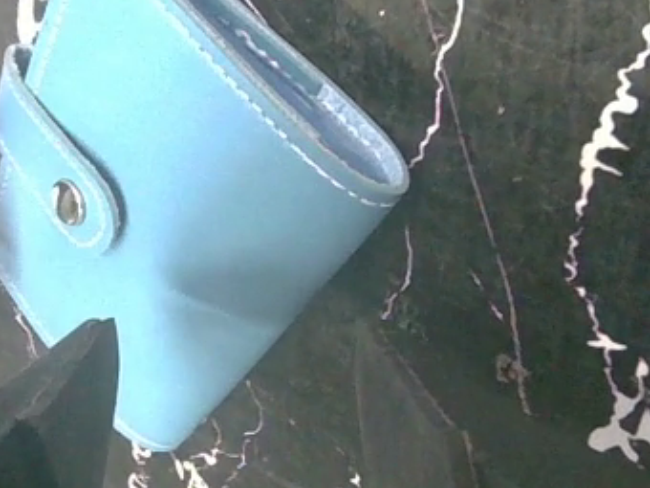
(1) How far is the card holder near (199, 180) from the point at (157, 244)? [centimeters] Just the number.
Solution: 2
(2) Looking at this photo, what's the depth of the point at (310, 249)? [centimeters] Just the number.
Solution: 14
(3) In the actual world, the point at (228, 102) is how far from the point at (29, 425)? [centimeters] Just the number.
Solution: 6
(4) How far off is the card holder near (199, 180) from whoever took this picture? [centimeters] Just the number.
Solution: 14
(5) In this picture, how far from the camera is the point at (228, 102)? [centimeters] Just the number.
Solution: 13
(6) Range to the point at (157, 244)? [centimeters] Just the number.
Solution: 16
